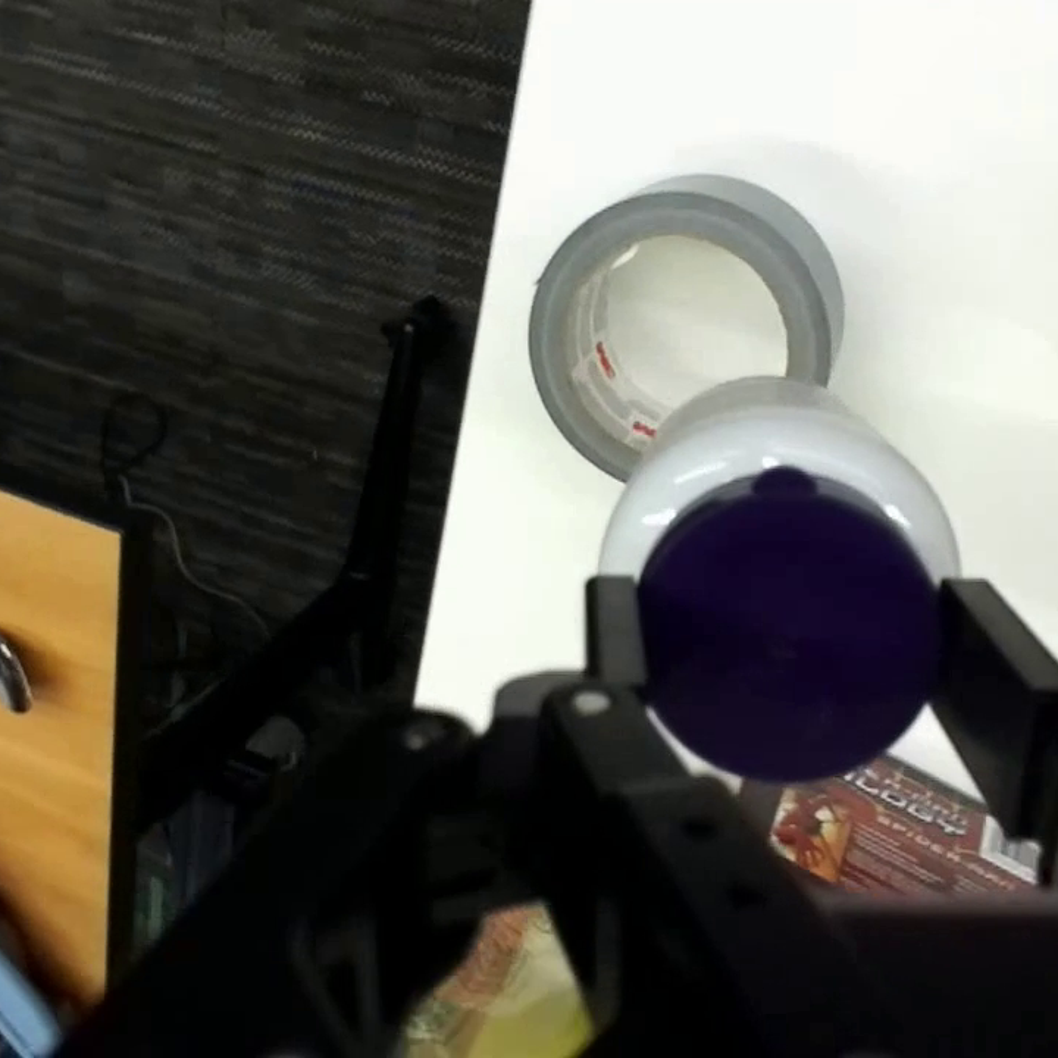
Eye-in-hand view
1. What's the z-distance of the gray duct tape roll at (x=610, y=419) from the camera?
15.3 in
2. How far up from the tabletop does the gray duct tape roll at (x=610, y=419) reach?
2.1 in
